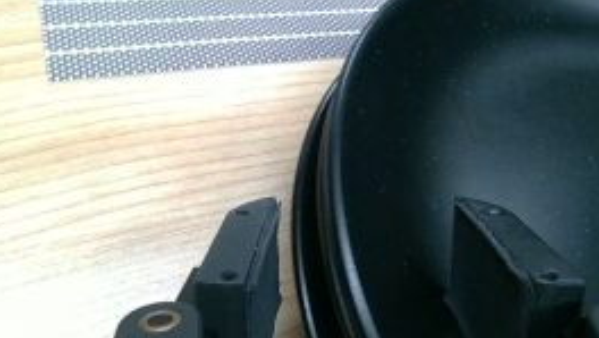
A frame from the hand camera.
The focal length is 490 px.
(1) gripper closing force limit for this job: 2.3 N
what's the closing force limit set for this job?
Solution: the closing force limit is 2.3 N.
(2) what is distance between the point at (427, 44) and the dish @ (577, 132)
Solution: 6.6 cm
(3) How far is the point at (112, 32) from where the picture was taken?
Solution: 18.0 cm
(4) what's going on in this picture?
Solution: a gripper with two black fingers is reaching around the edge of some stacked black dishes on a light wooden surface, with a grey and white woven mat at the top.
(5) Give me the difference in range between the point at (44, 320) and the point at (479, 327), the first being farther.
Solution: 3.8 cm
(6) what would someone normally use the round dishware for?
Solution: it's normally used for holding or serving food.
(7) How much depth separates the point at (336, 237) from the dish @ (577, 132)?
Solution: 7.3 cm
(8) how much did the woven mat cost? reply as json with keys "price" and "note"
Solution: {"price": null, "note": "can't tell the price from the photo"}
